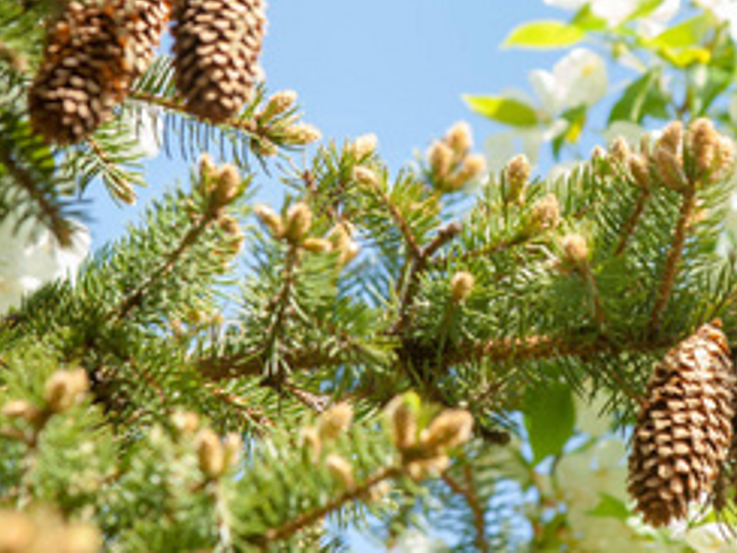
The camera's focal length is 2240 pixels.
| distance camera to the conifer twig seen at (675,258) | 37.1 in |
| camera range to the spot at pixel (524,364) | 38.1 in |
| 3D dist the conifer twig seen at (675,258) to the spot at pixel (524,364) | 3.3 in |
| viewer distance to the spot at pixel (666,406) | 34.9 in |
| range to the spot at pixel (690,282) | 37.9 in |
| distance from camera to the spot at pixel (545,358) | 38.1 in |
| the spot at pixel (690,282) / the spot at pixel (666,406) distance | 3.6 in |
